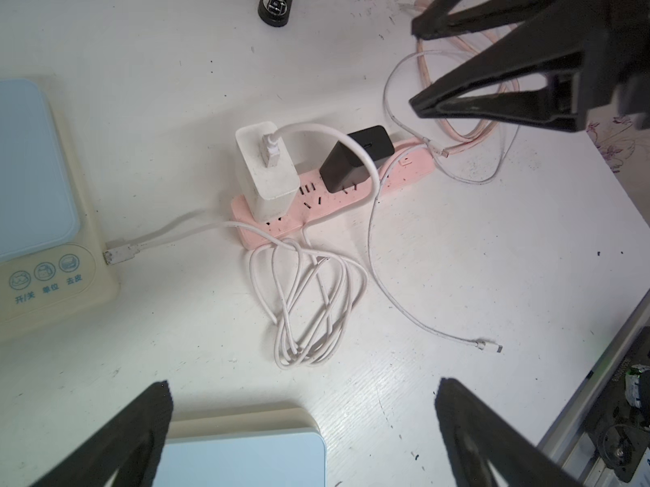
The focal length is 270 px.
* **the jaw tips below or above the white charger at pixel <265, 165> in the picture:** below
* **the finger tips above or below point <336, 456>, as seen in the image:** above
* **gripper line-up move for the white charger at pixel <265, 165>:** left 2.9 cm and up 4.5 cm
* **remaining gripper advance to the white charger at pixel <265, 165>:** 13.1 cm
